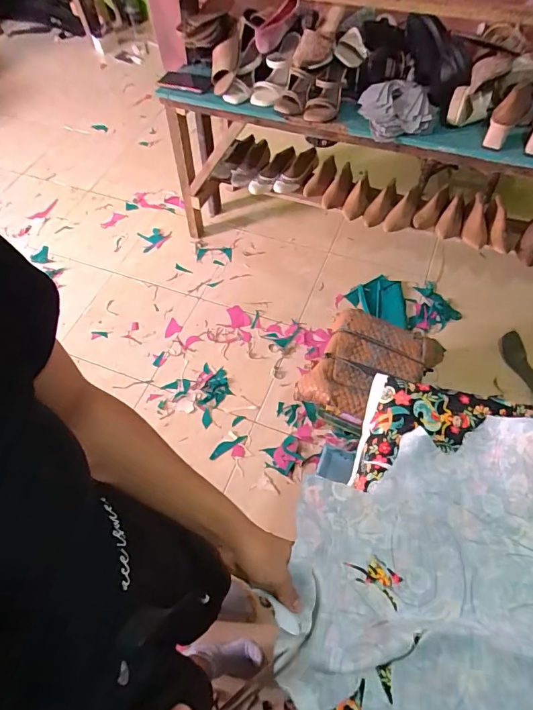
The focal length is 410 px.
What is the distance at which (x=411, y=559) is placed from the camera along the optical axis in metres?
0.492

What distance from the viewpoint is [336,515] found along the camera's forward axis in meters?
0.526

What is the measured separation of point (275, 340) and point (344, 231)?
0.568m

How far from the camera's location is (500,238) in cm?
143.7

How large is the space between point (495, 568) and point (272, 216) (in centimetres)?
167.3

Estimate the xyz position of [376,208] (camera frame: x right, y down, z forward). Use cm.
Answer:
(40.7, -54.1, 152.7)

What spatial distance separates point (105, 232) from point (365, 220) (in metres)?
1.177

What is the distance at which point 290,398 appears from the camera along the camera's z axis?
4.608 feet

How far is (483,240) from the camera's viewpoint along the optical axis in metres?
1.479

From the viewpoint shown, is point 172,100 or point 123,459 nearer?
point 123,459

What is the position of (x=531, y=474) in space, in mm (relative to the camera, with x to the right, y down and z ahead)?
(329, 148, 513)

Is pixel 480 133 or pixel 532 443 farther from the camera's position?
pixel 480 133

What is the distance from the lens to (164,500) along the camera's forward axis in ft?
1.365

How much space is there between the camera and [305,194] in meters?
1.588

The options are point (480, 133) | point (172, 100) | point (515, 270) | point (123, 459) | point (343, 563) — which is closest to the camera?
point (123, 459)

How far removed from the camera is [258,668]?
3.300 feet

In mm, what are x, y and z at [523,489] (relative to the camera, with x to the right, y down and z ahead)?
(321, 168, 517)

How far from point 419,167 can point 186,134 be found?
1054 mm

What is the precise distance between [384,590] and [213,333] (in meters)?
1.203

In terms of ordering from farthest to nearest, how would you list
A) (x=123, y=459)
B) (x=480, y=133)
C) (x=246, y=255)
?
(x=246, y=255) → (x=480, y=133) → (x=123, y=459)

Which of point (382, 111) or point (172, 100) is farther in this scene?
point (172, 100)

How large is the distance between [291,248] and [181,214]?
1.893 feet

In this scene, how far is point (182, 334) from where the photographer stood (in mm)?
1572
